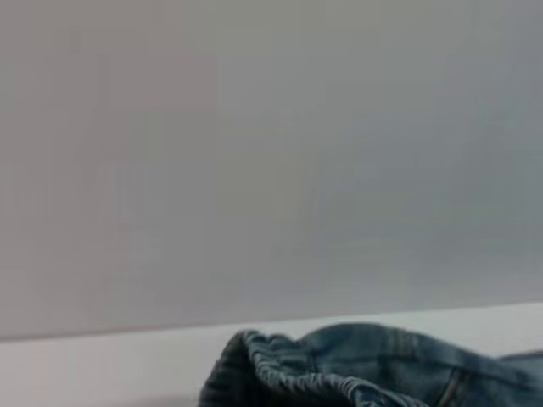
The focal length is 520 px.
(1) Say the depth of the spot at pixel 232,101. Report lengths in centimetres.
Solution: 29.0 cm
(2) Work out how far the spot at pixel 466,216 is from the camera's viewpoint. Report lengths in centimetres.
Solution: 38.6 cm
(3) Which object lies further away from the lens, the spot at pixel 402,292 or the spot at pixel 342,114?
Solution: the spot at pixel 402,292
(4) Tell me the distance from the viewpoint to the spot at pixel 236,223. Report lengths in centimetres.
Solution: 33.7 cm
(5) Depth of the spot at pixel 450,64 from the viewer in centimetres?
Solution: 31.2 cm
(6) Tell me the distance from the camera to the spot at pixel 176,86. Report lengths in centimetres.
Solution: 27.8 cm
(7) Distance from the spot at pixel 402,292 to the spot at pixel 236,223 in centimetres?
Solution: 15.9 cm
(8) Not the pixel distance, the real one: how far is the spot at pixel 450,64 from the spot at pixel 466,216 in centimetres?
Solution: 12.4 cm
